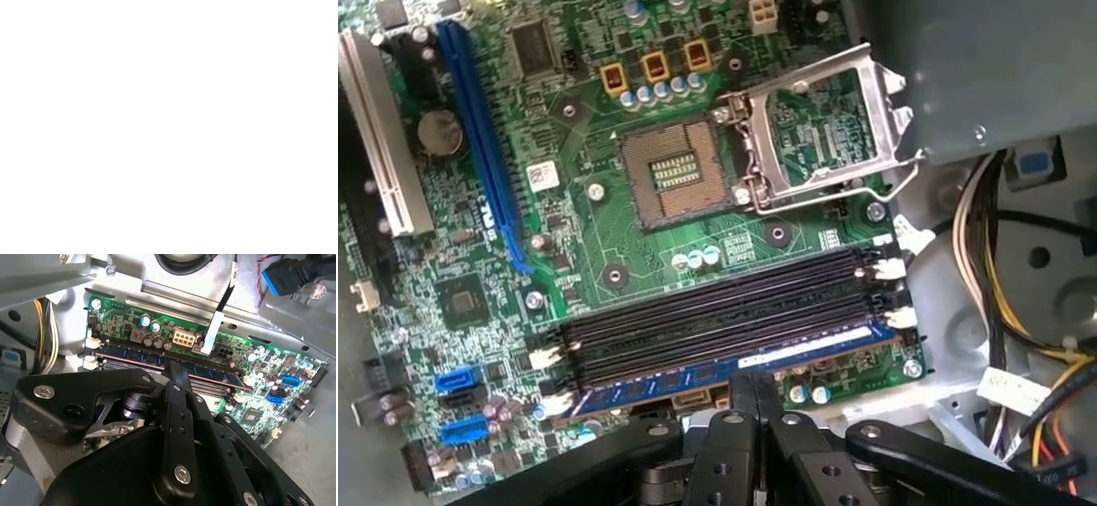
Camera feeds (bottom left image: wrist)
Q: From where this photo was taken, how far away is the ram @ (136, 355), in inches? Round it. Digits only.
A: 7
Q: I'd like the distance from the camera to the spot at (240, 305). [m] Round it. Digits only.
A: 0.20
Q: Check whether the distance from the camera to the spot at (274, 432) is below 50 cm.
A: yep
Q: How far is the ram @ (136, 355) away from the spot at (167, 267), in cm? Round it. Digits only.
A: 8
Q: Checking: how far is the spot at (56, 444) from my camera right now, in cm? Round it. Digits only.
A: 7
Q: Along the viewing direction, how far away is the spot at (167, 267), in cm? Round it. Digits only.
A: 17
